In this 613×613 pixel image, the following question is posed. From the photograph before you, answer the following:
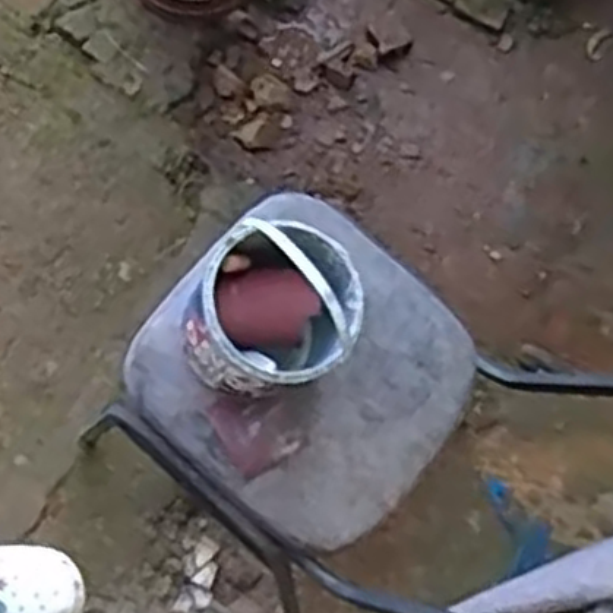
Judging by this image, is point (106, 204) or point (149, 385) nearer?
point (149, 385)

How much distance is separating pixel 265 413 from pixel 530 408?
0.665 metres

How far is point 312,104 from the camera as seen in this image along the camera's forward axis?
1982mm

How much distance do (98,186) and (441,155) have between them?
67.3 cm

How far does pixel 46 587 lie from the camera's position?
4.458ft

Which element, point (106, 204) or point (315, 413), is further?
point (106, 204)

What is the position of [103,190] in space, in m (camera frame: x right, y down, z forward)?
(-0.375, -0.213, 1.808)

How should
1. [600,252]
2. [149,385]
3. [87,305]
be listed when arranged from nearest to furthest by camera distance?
[149,385]
[87,305]
[600,252]

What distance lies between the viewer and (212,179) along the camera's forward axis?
186.8cm

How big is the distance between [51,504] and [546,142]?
115.8 centimetres

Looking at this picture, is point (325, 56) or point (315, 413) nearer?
point (315, 413)

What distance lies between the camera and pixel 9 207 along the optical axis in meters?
1.775

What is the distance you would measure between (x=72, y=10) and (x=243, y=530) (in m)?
1.120

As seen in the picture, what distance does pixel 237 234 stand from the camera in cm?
114.1

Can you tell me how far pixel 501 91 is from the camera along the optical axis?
201.0 cm

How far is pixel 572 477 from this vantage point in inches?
68.92

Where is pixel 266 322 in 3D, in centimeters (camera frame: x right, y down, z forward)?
(-4.9, 1.8, 122.2)

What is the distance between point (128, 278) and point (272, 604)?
592mm

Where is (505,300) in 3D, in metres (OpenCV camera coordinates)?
(0.362, -0.014, 1.898)

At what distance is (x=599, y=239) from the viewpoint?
6.402 feet

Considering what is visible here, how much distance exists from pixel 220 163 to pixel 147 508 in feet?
2.202

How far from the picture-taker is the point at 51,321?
67.75 inches

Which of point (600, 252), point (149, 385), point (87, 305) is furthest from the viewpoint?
point (600, 252)
